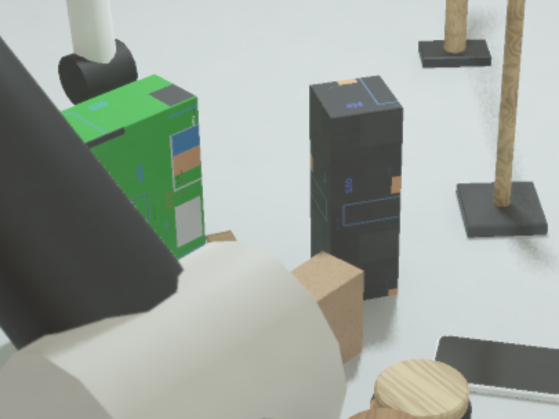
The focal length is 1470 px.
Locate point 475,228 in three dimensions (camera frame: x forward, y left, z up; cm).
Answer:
(147.9, -19.8, -1.9)

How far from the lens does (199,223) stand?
1378mm

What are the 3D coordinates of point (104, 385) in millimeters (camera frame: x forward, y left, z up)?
(458, 54, -55)

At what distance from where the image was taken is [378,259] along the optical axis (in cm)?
137.8

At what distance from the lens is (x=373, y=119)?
1295mm

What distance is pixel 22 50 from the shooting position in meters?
1.866

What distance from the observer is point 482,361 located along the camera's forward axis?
130.3 centimetres

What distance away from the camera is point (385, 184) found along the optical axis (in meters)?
1.335

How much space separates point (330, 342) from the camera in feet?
1.652

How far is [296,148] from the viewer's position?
164.7 centimetres

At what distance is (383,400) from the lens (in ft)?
3.661
